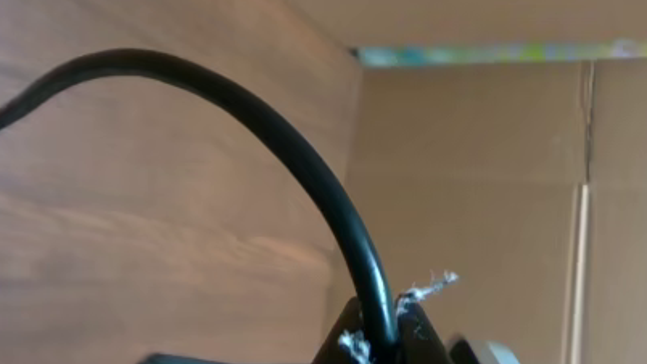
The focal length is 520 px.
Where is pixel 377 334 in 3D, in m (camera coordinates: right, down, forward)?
(0.009, 0.024, 0.085)

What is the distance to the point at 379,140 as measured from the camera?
1.01m

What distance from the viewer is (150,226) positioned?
663 mm

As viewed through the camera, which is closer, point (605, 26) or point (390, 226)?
point (605, 26)

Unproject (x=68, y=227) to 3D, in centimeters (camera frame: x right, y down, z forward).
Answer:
(-25.8, 4.5, 57.9)

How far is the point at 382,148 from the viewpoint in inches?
39.49

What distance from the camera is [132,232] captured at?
0.64m

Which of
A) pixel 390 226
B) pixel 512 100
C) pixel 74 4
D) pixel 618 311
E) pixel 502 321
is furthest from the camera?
pixel 390 226

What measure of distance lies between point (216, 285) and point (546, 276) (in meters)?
0.50

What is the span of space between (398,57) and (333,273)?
1.419 ft

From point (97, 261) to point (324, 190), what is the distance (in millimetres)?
578

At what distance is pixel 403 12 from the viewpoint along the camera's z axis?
806mm

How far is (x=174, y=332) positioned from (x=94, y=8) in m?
0.40

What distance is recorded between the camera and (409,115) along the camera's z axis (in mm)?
986

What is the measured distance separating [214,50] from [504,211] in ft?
1.71

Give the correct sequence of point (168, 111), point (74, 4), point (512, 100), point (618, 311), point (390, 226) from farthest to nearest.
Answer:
point (390, 226), point (512, 100), point (618, 311), point (168, 111), point (74, 4)

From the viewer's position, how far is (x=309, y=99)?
35.95 inches

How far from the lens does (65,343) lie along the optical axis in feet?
1.93

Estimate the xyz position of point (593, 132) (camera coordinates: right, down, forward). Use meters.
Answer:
(0.434, -0.078, 0.791)

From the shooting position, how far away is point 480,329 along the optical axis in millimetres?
843

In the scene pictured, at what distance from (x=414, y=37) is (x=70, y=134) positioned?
0.56 meters

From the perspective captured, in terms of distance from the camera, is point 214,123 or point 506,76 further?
point 506,76
